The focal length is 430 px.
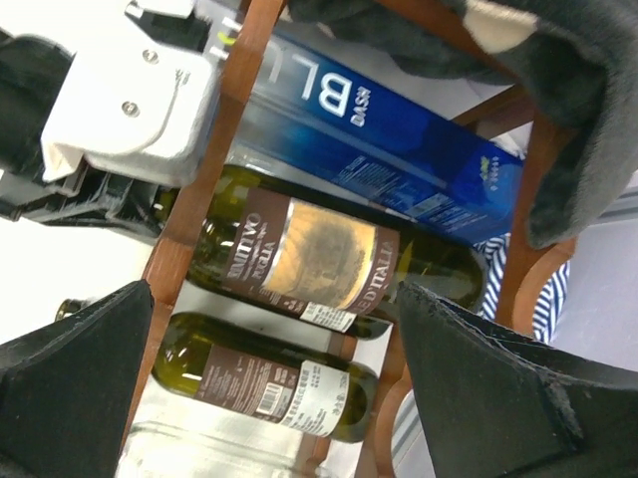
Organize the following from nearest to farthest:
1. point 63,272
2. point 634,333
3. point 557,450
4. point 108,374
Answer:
point 557,450 → point 108,374 → point 63,272 → point 634,333

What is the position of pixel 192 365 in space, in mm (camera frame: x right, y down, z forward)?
(-106, 107, 352)

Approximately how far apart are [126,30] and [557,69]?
0.21 m

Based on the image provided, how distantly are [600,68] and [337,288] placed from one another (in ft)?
0.57

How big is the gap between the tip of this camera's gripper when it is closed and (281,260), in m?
0.12

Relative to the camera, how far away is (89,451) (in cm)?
9.6

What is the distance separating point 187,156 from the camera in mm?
146

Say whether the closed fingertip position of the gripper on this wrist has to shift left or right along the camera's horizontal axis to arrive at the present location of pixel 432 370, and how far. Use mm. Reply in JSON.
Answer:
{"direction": "right", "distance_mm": 47}

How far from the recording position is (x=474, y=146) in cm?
33.2

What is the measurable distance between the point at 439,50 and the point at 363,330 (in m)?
0.23

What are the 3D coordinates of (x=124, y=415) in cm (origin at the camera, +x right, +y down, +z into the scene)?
(-5.6, 5.1, 11.8)

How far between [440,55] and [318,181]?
12.8 centimetres

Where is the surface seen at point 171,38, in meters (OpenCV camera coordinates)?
(-0.051, -0.070, 0.146)

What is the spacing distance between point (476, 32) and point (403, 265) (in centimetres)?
14.4

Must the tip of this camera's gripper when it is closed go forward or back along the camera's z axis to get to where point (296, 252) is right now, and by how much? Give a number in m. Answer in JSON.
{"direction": "forward", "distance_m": 0.122}

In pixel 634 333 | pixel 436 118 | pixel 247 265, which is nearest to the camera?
pixel 247 265

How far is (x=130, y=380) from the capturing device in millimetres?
123

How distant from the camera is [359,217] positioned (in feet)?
0.95

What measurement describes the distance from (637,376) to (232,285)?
0.757ft

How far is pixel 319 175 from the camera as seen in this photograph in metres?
0.33

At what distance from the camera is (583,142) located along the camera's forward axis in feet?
0.73

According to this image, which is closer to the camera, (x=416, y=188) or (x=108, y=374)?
(x=108, y=374)

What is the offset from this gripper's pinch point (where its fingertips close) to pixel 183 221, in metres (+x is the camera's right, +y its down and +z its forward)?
(-0.047, -0.025, 0.049)

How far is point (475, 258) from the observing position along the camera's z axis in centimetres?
31.7

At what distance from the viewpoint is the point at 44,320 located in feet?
1.21

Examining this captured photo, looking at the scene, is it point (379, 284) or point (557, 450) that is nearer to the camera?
point (557, 450)

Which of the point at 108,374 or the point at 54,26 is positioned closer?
the point at 108,374
